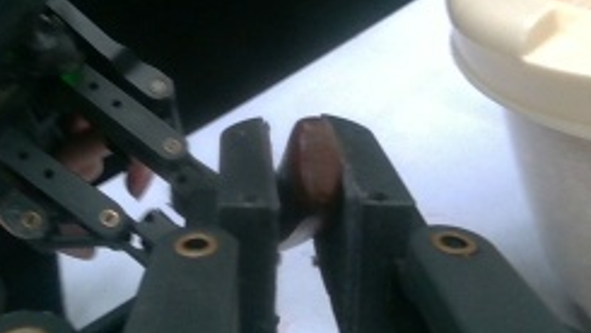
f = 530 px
[request] At what distance from the camera does pixel (x=584, y=261) appear? A rough figure will do.
[reply] 191 millimeters
[request] Which is nearer in depth, pixel (x=235, y=22) or pixel (x=355, y=100)?
[reply] pixel (x=355, y=100)
[request] Hey, which is nearer the camera, pixel (x=493, y=90) or pixel (x=235, y=295)?
[reply] pixel (x=235, y=295)
[request] how far pixel (x=584, y=261) from pixel (x=493, y=90)
A rough figure will do.
[reply] 76 millimeters
[request] Which is closer to the camera if you compare pixel (x=104, y=18) and pixel (x=469, y=242)?
[reply] pixel (x=469, y=242)
